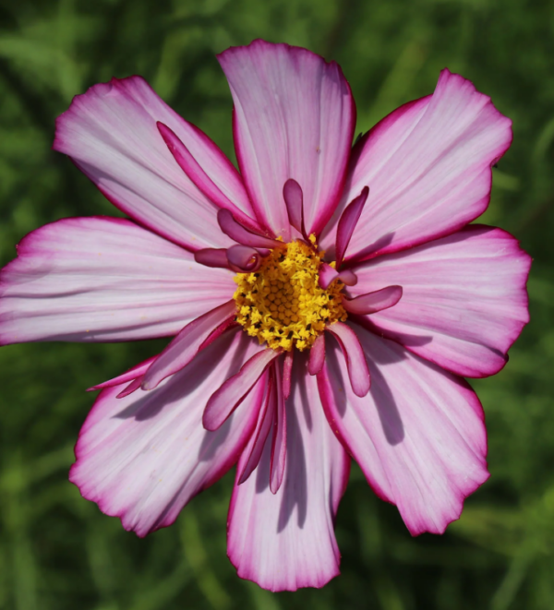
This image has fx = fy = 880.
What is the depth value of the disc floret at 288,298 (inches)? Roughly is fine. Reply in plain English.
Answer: I'd estimate 5 inches.
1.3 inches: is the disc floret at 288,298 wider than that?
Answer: No
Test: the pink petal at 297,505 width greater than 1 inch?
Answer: No
